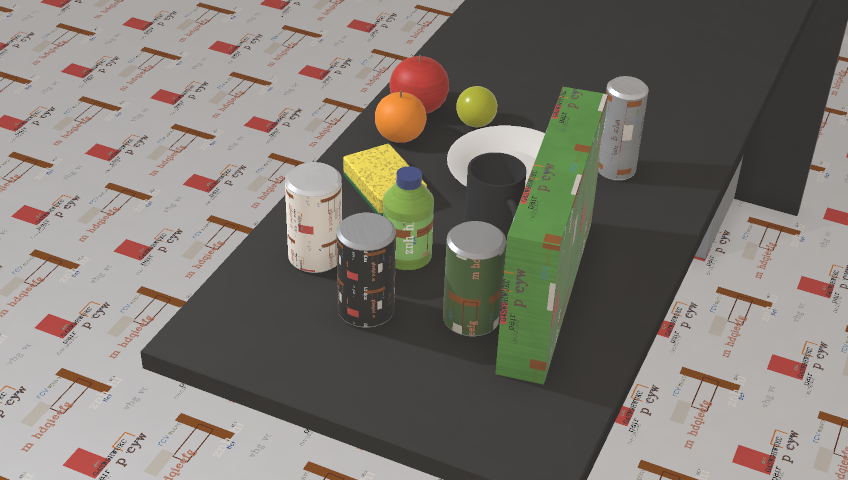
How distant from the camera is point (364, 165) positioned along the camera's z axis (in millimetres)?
1728

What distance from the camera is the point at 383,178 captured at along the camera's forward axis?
170.7cm

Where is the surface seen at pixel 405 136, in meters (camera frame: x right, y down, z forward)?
(-0.025, -0.139, 1.794)

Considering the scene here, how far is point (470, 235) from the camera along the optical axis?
147.3 cm

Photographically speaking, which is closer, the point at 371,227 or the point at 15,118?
the point at 371,227

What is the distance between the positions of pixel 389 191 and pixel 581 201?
235 millimetres

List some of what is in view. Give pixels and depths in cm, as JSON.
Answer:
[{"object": "mug", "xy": [494, 198], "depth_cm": 157.0}]

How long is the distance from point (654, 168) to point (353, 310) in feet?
1.68

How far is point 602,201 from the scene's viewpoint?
1732 millimetres

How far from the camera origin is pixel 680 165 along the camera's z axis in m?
1.80

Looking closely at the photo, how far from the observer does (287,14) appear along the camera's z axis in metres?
3.89

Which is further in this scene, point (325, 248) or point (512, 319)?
point (325, 248)

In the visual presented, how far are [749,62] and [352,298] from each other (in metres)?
0.84

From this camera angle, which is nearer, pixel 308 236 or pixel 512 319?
pixel 512 319

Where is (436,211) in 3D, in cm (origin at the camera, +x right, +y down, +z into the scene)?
(1.6, -3.6, 170.6)

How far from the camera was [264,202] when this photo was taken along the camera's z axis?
10.435 feet

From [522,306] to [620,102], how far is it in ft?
1.32

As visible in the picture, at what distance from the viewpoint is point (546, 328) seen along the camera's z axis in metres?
1.42
